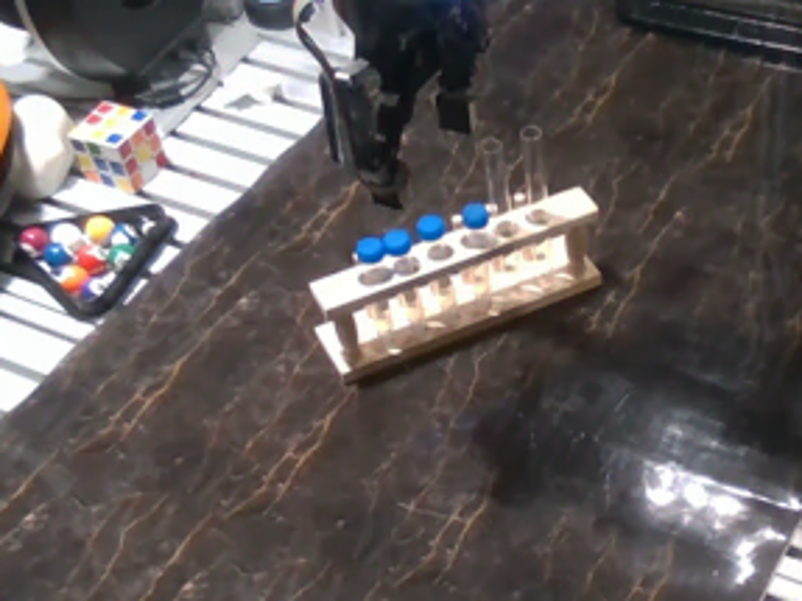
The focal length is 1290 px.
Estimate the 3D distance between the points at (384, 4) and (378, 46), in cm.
2.8
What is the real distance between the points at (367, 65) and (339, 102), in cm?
2.8
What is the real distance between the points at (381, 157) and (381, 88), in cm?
4.1
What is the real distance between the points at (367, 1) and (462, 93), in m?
0.133
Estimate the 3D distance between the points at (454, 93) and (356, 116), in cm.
12.6
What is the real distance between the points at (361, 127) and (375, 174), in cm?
4.7
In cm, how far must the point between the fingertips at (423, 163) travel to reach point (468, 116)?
4.6
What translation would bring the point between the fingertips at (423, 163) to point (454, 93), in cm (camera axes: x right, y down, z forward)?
1.9, -4.7, 0.5
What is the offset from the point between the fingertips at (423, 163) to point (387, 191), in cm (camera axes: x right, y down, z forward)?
-1.7, 2.6, -4.2
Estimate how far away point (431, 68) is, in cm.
78.7
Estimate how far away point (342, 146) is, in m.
0.760
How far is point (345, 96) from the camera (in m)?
0.725
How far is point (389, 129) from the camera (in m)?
0.765
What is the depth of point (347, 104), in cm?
72.8
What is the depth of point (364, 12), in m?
0.718
